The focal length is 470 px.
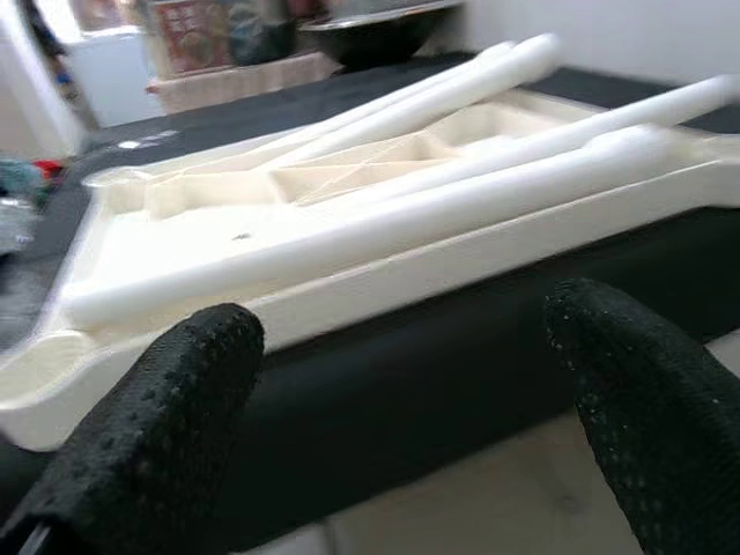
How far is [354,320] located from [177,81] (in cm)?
136.8

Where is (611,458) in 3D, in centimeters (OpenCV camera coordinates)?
(4.0, 3.0, 7.9)

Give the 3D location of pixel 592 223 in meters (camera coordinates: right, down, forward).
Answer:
(0.137, -0.034, 0.295)

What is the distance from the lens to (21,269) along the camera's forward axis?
43.9cm

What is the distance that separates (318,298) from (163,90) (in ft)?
4.49

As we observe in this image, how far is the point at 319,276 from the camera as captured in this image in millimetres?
269

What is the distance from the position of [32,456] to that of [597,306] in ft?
0.88

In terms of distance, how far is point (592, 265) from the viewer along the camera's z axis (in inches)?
11.64

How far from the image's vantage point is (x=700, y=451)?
0.06m

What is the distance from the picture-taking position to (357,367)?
262 millimetres

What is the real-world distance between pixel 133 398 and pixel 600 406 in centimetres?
7.4

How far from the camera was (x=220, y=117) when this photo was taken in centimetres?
81.5

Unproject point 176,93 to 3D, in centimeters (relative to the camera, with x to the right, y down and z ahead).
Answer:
(-58.0, -54.0, 137.6)

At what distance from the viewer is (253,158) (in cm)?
50.6

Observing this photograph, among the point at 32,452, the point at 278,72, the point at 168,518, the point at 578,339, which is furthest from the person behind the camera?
the point at 278,72

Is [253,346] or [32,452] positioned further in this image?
[32,452]

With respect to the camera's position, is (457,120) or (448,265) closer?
(448,265)

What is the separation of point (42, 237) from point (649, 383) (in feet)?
1.90

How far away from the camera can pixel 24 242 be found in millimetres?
493

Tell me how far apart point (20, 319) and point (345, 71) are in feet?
3.46

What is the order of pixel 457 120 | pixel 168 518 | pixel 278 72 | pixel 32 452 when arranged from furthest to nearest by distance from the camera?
1. pixel 278 72
2. pixel 457 120
3. pixel 32 452
4. pixel 168 518

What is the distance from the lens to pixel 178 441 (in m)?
0.06

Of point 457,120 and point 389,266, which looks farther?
point 457,120
